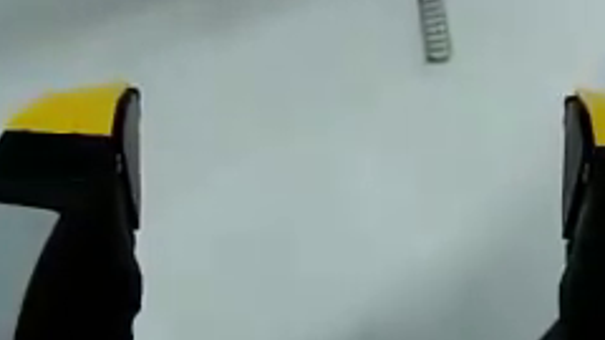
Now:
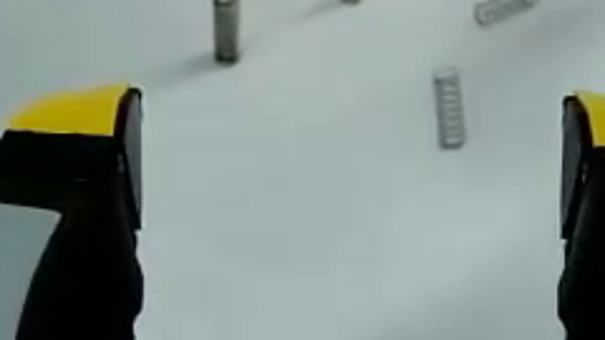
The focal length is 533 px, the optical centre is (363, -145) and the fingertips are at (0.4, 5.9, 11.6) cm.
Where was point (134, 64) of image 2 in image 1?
out of view
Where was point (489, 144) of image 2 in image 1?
[475, 62]
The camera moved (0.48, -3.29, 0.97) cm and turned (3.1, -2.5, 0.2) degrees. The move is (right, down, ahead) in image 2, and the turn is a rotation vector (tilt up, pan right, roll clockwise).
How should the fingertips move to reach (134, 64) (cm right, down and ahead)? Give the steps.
In image 1: out of view, so can't triangulate
Depth by eye ≈ 28.6 cm
Right of the camera ≈ -13.9 cm
Down from the camera ≈ 12.7 cm
Offset = (right, down, depth) − fingertips = (-13.9, 12.7, 28.6) − (0.4, 5.9, 11.6) = (-14.3, 6.8, 17.0) cm
Between the fingers? no
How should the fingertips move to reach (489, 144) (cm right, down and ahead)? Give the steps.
In image 1: (475, 62)
Lens distortion: too large to triangulate
Depth by eye ≈ 27.2 cm
Right of the camera ≈ 7.3 cm
Down from the camera ≈ 16.8 cm
Offset = (right, down, depth) − fingertips = (7.3, 16.8, 27.2) − (0.4, 5.9, 11.6) = (6.9, 10.9, 15.6) cm
Between the fingers? no
